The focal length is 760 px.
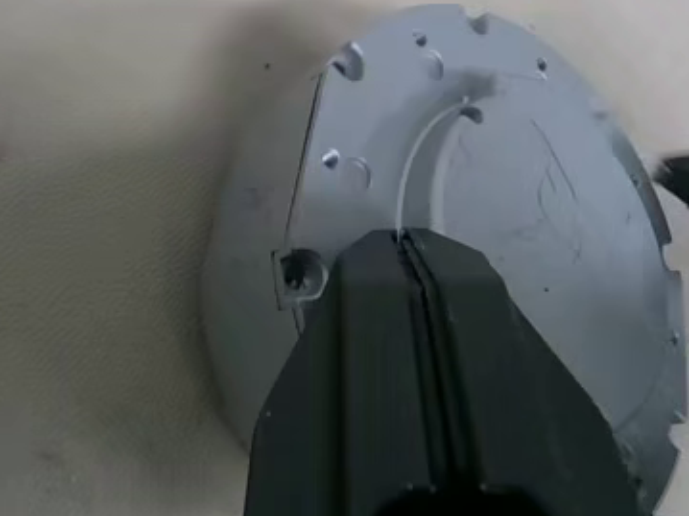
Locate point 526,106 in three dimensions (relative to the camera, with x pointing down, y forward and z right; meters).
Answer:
(-0.027, 0.132, 0.032)

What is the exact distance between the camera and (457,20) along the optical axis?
127mm

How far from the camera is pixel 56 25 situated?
0.117 metres

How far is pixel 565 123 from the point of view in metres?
0.137

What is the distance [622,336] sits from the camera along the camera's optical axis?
132 mm

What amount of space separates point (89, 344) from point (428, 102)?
0.064 meters

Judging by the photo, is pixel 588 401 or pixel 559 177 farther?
pixel 559 177

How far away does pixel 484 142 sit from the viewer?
4.86 inches

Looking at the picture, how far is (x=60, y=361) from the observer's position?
0.358 feet

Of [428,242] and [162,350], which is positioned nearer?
[428,242]

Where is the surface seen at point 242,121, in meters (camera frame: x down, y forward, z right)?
(-0.025, 0.137, -0.019)

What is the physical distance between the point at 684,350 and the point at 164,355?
93 mm

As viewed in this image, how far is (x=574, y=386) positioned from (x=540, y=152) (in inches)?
2.76

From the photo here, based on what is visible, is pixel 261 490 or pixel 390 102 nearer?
pixel 261 490

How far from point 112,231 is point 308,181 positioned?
1.34 inches

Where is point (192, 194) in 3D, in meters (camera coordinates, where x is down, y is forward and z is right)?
(-0.011, 0.127, -0.026)

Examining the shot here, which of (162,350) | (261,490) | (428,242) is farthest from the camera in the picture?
(162,350)

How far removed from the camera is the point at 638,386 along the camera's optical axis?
0.433ft

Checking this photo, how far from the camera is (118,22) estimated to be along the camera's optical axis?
0.406 feet

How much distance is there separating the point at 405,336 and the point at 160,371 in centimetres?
5.9

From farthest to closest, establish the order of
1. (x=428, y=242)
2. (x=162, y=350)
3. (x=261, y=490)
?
(x=162, y=350)
(x=428, y=242)
(x=261, y=490)

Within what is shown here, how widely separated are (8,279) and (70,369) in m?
0.016

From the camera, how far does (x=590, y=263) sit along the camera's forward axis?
0.428 ft
